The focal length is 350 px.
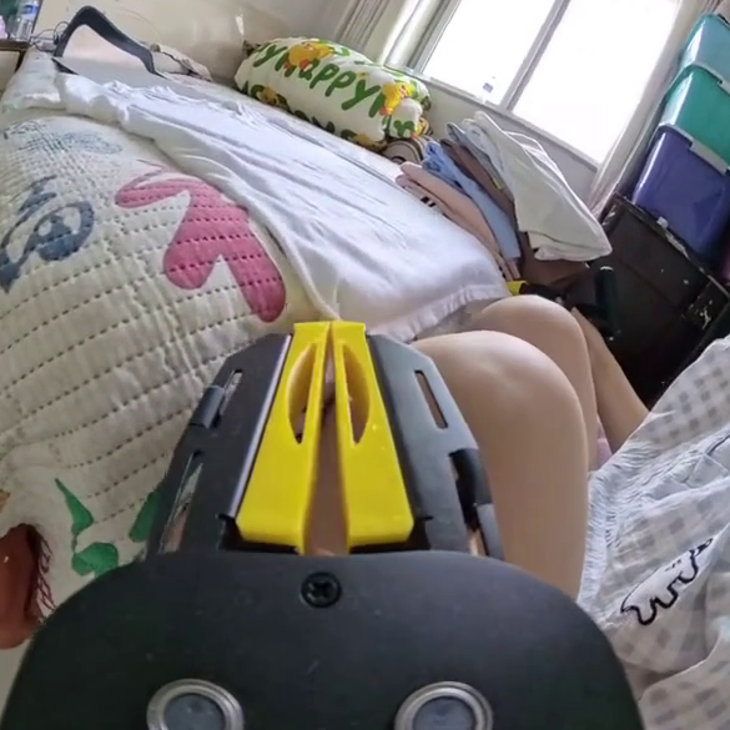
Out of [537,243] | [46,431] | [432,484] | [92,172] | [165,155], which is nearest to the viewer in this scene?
[432,484]

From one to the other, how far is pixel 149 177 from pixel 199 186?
3.6cm

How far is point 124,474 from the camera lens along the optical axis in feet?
0.41

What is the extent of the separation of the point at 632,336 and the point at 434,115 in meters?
1.75

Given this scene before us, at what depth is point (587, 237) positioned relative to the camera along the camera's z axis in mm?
745

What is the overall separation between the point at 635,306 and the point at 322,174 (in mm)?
1308

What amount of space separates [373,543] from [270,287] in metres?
0.15

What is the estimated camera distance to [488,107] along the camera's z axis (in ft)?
5.66

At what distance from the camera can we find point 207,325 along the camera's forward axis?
0.15 metres

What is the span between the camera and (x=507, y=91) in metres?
1.76

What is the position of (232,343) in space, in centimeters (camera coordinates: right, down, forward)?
(-6.4, -0.9, 16.1)

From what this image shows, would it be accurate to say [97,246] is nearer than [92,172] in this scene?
Yes

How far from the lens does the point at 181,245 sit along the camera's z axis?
0.496 feet

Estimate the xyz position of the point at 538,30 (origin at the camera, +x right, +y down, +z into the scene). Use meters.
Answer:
(1.256, -2.141, 1.486)

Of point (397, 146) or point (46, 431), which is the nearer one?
point (46, 431)

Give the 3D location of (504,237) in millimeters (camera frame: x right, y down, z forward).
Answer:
(320, -275, 723)

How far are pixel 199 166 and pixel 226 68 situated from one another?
2.56 m

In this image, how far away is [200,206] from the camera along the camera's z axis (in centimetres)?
17.6

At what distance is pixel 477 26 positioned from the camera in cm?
168.5

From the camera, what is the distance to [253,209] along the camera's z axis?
0.672 feet

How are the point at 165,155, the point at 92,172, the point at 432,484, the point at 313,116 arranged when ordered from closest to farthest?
the point at 432,484 < the point at 92,172 < the point at 165,155 < the point at 313,116

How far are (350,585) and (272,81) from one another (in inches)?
89.84

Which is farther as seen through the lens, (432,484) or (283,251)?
(283,251)
